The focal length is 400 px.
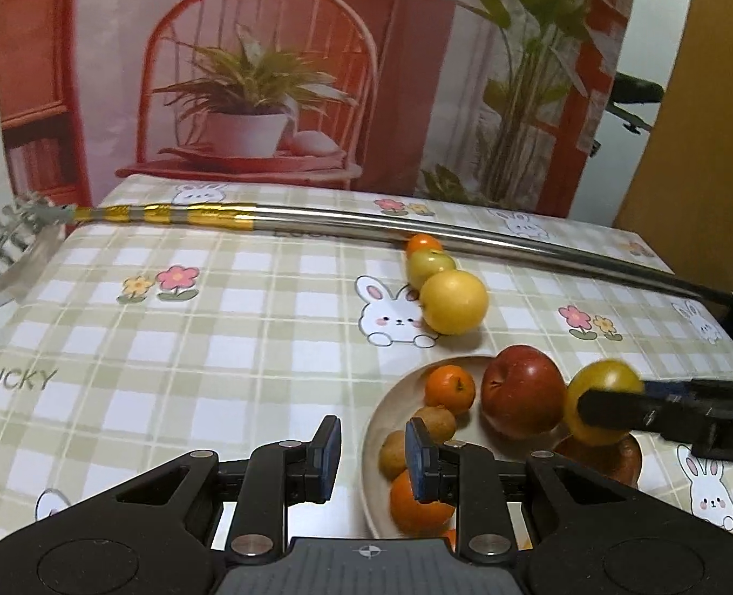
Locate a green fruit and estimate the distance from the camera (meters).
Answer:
(431,265), 0.362 meters

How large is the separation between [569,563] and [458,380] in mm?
211

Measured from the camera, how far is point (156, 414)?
0.775 feet

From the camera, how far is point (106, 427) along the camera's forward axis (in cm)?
21.9

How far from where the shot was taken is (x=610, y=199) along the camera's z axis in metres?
1.122

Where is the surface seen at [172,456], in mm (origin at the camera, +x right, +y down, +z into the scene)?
(-121, 97, 215)

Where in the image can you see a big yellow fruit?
(453,301)

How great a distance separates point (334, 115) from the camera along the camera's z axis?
2.209 feet

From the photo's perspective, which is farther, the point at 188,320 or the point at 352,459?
the point at 188,320

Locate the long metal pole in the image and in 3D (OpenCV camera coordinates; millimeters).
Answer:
(486, 236), at (139, -73, 453)

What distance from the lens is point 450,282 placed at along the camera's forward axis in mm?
322

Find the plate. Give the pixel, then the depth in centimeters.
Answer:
(378, 440), 22.9 centimeters

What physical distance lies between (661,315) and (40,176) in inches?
43.45

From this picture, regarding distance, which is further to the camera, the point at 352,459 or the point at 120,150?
the point at 120,150

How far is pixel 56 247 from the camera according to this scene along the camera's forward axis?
0.422m

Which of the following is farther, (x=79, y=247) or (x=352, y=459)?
(x=79, y=247)

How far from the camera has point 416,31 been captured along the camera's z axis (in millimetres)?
587

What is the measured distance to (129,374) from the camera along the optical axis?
0.844ft

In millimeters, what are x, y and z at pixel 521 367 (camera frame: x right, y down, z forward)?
(99, 44, 240)

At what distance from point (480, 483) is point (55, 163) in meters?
0.867
